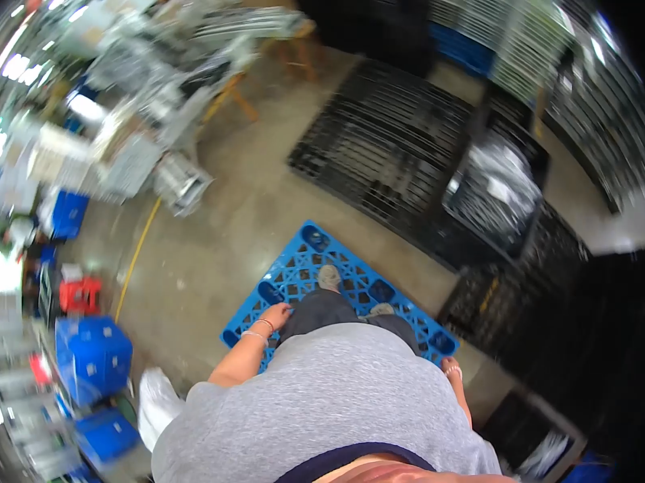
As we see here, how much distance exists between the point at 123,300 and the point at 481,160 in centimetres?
298.5

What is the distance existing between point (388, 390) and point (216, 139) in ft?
6.383

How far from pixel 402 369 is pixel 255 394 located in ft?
0.514

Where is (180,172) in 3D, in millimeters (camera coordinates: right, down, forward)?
(-885, -452, 1343)

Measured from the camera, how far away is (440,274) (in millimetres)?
1270

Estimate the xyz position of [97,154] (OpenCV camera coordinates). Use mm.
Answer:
(-1298, -540, 940)

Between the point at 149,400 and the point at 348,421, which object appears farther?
the point at 149,400

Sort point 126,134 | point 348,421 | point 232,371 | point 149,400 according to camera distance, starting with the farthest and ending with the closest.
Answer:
1. point 149,400
2. point 126,134
3. point 232,371
4. point 348,421

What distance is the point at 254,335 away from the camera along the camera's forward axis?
1.680 ft

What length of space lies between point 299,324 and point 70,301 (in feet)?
9.479

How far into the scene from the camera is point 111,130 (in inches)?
38.82

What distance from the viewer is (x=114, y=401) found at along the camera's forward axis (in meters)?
1.583

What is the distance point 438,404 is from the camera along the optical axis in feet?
0.659

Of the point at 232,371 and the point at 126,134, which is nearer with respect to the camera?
the point at 232,371

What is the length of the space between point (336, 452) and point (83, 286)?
344.5 cm

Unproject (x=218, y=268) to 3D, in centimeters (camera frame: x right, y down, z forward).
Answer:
(-78.2, 20.1, 175.8)

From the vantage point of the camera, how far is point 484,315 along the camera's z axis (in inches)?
46.74

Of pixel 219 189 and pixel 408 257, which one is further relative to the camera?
pixel 219 189

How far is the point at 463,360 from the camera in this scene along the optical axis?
4.037ft

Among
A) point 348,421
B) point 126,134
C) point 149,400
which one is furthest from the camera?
point 149,400

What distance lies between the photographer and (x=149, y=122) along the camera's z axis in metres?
1.091

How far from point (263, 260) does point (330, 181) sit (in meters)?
0.702

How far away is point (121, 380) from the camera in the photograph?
1673 mm
